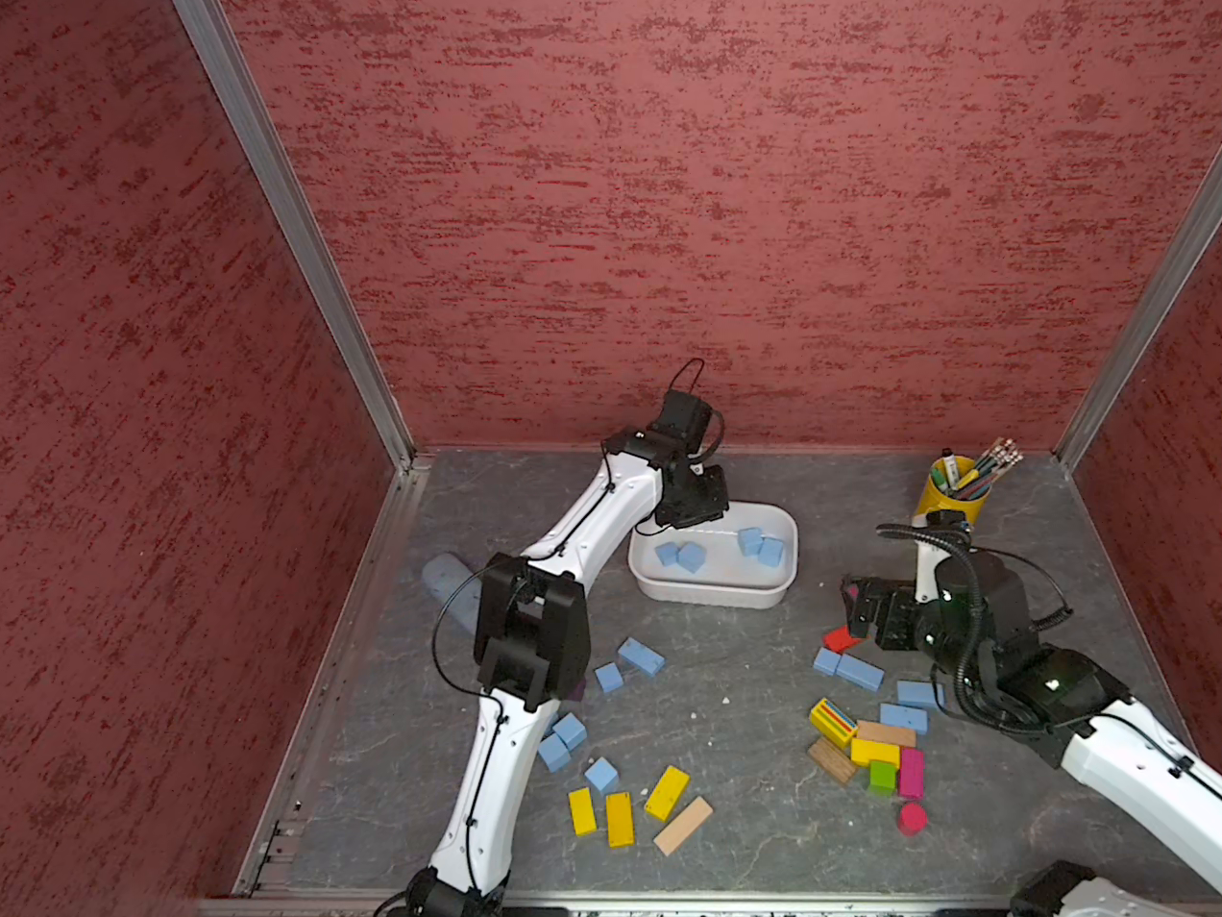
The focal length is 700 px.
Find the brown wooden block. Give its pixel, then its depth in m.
(822, 750), 0.886 m
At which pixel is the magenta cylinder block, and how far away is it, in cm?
(912, 819), 82.8 cm
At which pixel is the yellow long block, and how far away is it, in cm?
(666, 796), 85.0 cm
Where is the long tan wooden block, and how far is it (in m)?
(672, 834), 0.821 m
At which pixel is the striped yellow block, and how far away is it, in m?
(828, 719), 0.899 m
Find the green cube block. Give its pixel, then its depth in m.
(882, 780), 0.846 m
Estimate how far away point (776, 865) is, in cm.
81.2
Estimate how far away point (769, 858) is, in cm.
81.8
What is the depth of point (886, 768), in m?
0.862
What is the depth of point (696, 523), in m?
0.934
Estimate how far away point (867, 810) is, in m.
0.854
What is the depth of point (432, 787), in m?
0.869
